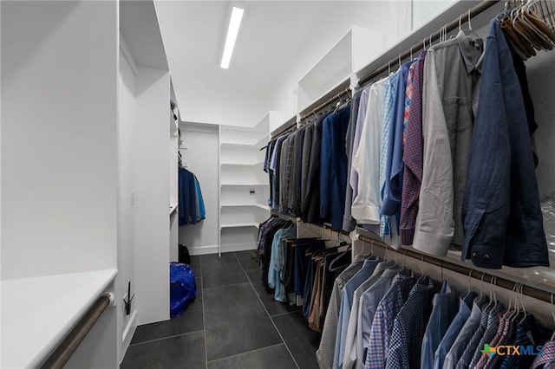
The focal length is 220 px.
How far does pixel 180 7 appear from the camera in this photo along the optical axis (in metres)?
2.23

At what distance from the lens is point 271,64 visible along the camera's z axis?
10.9 ft

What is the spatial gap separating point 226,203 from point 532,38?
12.7ft

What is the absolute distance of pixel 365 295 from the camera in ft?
3.52

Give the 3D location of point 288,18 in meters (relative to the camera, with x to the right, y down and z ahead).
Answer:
(0.12, -1.83, 2.40)

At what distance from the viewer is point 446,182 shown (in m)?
0.71

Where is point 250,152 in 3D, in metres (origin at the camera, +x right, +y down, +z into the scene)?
(-0.54, -0.64, 4.30)

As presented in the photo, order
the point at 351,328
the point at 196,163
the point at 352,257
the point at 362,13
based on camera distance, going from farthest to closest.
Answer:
the point at 196,163
the point at 362,13
the point at 352,257
the point at 351,328

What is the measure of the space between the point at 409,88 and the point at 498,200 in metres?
0.51

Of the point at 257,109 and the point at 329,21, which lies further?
the point at 257,109

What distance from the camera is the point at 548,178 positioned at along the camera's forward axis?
744mm

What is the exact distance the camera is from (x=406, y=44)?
1.09 m

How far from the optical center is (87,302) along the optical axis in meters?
0.54

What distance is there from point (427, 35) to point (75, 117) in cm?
147

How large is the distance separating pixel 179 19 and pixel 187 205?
248cm

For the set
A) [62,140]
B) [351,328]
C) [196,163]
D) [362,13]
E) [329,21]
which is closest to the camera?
[62,140]

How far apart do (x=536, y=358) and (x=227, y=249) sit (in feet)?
12.8

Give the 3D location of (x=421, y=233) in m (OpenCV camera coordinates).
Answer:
(0.49, 0.17, 0.74)

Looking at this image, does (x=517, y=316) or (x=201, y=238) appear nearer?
(x=517, y=316)

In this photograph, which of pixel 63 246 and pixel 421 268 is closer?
pixel 63 246

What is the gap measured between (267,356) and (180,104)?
384 cm

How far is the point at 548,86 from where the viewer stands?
748 millimetres

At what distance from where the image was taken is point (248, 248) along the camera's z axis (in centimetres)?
419
